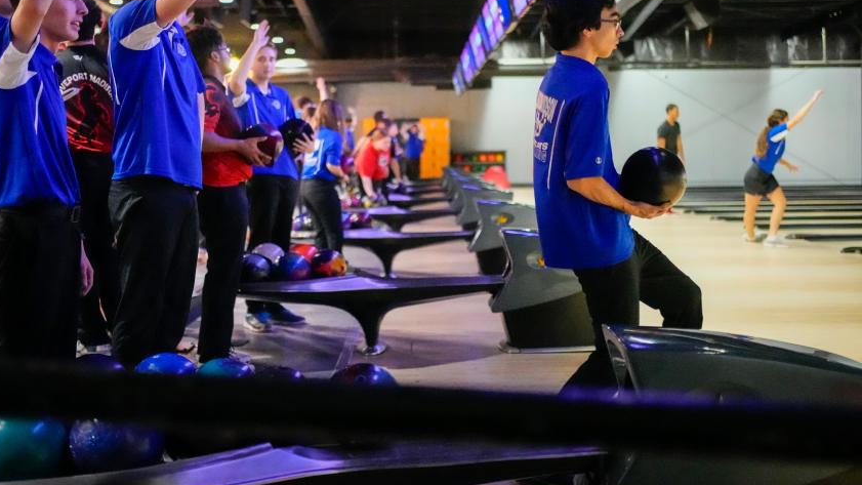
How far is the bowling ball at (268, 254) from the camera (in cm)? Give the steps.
Opposite edges: (256, 246), (280, 259)
Actual size ≈ 15.4 cm
Size in pixels = sqrt((280 - 256)^2 + (259 - 246)^2) = 27 px
Focal length ≈ 760 px
Depth = focal length * actual size / size in pixels = 760 * 15.4 / 27 = 433.5 cm
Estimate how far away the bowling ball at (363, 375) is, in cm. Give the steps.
Opposite edges: (330, 378), (395, 378)
Actual size ≈ 19.1 cm
Size in pixels = 395 - 330 = 65 px
Depth = focal length * actual size / size in pixels = 760 * 19.1 / 65 = 223.3 cm
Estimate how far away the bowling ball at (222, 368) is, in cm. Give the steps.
Opposite edges: (199, 366), (254, 368)
Actual size ≈ 16.2 cm
Size in pixels = sqrt((254 - 199)^2 + (368 - 366)^2) = 55 px
Depth = focal length * actual size / size in pixels = 760 * 16.2 / 55 = 223.9 cm
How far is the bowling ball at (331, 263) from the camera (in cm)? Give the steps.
Opposite edges: (310, 263), (347, 263)
Actual size ≈ 21.0 cm
Size in pixels = 347 - 310 = 37 px
Depth = focal length * actual size / size in pixels = 760 * 21.0 / 37 = 431.4 cm
